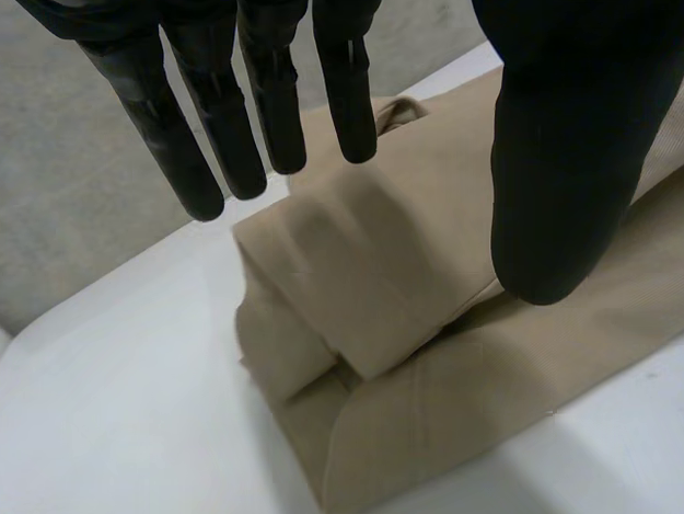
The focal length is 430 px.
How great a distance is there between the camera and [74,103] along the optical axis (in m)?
0.533

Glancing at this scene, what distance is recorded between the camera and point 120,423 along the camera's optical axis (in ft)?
0.914

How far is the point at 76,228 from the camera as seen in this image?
0.575 meters

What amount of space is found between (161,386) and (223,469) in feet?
0.321

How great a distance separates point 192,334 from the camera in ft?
1.062

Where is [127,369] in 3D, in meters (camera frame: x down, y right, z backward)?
(0.086, -0.164, -0.327)

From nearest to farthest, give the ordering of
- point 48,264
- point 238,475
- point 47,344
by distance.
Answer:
1. point 238,475
2. point 47,344
3. point 48,264

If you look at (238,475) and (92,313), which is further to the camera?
(92,313)

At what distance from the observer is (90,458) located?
263 millimetres

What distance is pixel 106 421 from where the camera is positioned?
0.943 ft

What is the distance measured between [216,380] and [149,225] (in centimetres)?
40.9

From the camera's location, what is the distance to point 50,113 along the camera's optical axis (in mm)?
527

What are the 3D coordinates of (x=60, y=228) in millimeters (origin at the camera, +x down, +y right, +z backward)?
(-38, -374, -568)

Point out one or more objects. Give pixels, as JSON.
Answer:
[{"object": "shorts", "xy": [408, 322]}]

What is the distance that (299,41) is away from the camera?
605 millimetres

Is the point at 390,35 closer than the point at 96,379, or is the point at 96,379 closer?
the point at 96,379

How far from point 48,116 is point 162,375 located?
1.368 ft

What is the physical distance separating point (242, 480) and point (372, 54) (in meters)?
0.614
